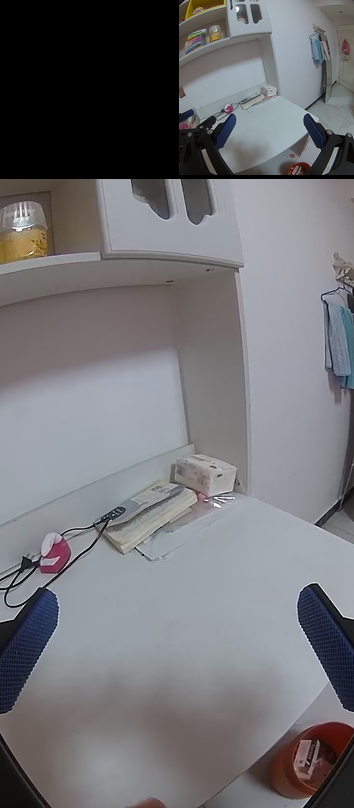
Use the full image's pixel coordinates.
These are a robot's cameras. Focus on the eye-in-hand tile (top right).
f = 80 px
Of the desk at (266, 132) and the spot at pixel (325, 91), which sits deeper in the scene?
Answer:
the spot at pixel (325, 91)
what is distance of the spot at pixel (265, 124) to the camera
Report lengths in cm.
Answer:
46.4 cm
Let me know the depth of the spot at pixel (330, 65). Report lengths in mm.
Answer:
1318 mm
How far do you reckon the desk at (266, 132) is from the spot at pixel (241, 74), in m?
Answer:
0.515 m
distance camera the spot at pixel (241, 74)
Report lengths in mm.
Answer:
706 mm
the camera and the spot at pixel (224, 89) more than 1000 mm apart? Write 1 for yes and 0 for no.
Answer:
0
